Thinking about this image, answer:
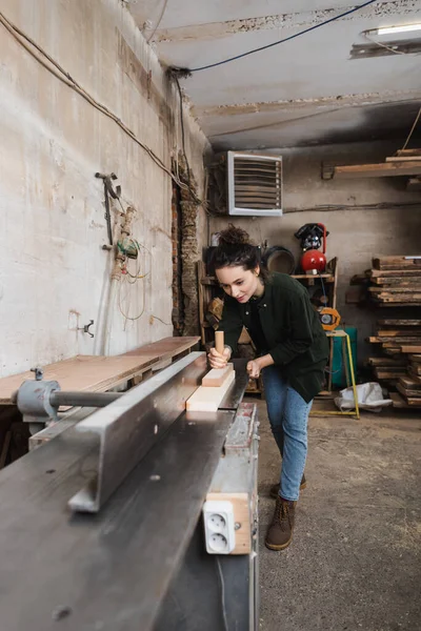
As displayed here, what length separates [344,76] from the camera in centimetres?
366

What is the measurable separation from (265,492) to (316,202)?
13.1 ft

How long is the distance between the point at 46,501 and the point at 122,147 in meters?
2.44

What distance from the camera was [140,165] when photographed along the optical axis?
9.87 feet

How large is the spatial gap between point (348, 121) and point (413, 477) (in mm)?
3804

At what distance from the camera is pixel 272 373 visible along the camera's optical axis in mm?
2152

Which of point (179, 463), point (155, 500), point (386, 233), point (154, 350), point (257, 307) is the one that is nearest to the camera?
point (155, 500)

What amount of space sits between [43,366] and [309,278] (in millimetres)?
3416

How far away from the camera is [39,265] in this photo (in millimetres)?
1817

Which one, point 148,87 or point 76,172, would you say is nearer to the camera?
point 76,172

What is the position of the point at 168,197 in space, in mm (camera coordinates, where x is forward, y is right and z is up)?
(3785, -385, 1096)

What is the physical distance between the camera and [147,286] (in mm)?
3234

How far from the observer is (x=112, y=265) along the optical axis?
8.31 ft

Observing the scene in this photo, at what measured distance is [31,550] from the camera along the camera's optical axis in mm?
600

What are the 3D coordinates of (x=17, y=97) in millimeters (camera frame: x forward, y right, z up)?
(1652, -780, 882)

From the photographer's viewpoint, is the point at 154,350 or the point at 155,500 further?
the point at 154,350

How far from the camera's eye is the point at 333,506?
2.28 meters

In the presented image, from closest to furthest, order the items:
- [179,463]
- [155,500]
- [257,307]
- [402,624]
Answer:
[155,500]
[179,463]
[402,624]
[257,307]

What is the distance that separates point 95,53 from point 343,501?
2.91 metres

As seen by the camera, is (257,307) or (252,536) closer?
(252,536)

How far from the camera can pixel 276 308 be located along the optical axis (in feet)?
6.36

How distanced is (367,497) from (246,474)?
183 centimetres

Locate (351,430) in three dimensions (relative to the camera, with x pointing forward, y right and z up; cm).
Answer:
(351, 121, -99)
